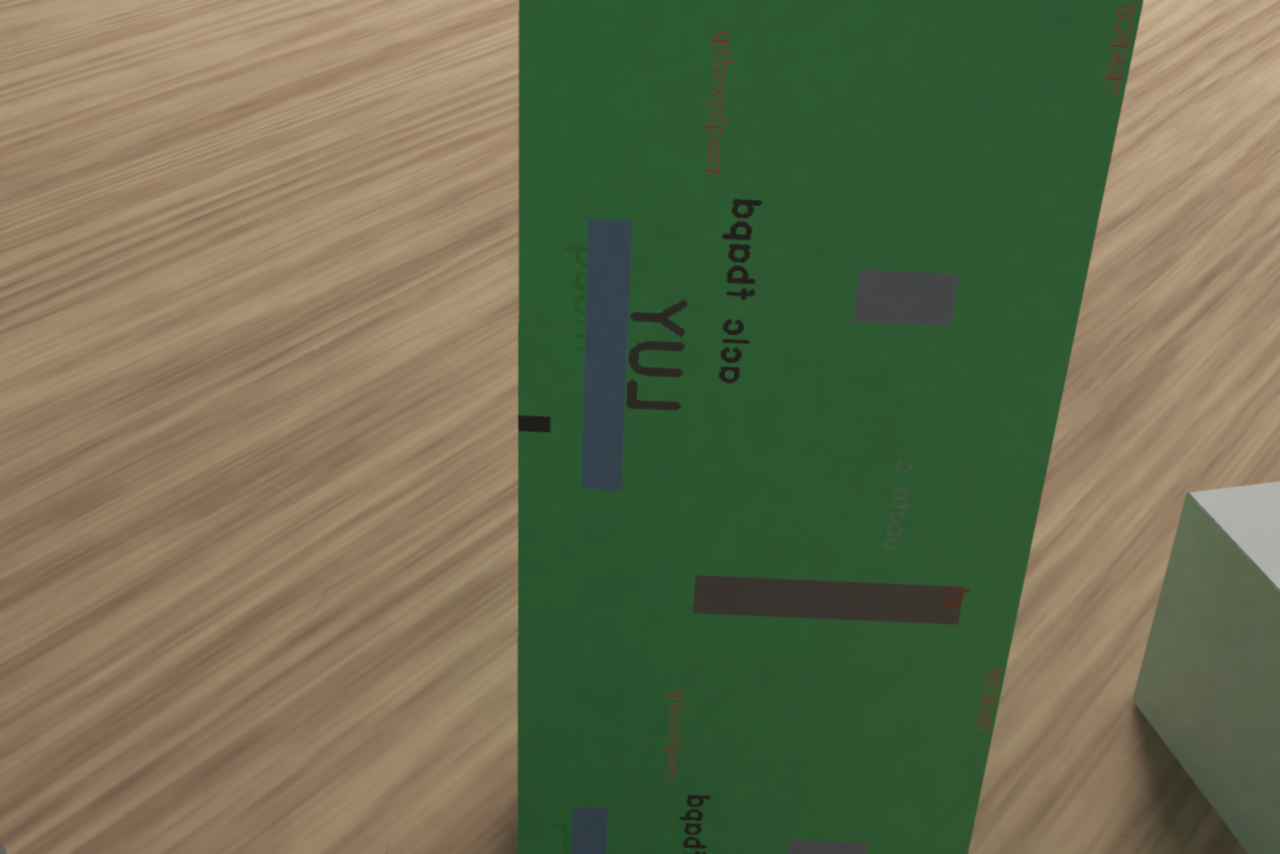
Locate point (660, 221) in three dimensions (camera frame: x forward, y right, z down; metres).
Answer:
(0.193, 0.002, -0.024)

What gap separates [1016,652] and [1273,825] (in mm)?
74

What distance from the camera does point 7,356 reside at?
46.6 centimetres

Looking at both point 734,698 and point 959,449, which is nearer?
point 959,449

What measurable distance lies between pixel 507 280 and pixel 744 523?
1.028 feet

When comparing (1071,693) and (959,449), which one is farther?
(1071,693)

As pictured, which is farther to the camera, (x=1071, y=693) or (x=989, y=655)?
(x=1071, y=693)

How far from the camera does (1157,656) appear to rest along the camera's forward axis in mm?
348

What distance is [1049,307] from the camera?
198 mm

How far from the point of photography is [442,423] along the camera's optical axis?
44.5 centimetres

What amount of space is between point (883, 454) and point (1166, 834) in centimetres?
15.8

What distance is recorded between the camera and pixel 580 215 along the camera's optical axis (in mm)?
193

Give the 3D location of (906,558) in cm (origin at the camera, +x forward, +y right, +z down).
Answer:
(21.8, 3.5, 1.7)

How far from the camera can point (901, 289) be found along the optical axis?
197mm

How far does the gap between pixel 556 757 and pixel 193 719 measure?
13.3 cm

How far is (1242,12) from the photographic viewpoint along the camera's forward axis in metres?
0.788

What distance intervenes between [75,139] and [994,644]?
1.549ft

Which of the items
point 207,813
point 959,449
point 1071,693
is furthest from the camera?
point 1071,693

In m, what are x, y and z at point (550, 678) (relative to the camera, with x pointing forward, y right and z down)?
(0.230, -0.013, 0.035)

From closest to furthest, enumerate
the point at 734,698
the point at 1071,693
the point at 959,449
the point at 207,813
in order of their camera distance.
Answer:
the point at 959,449 < the point at 734,698 < the point at 207,813 < the point at 1071,693

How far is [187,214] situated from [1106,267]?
1.005 ft

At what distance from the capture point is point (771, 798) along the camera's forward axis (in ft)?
0.794

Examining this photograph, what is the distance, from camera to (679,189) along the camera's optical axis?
19.1 cm
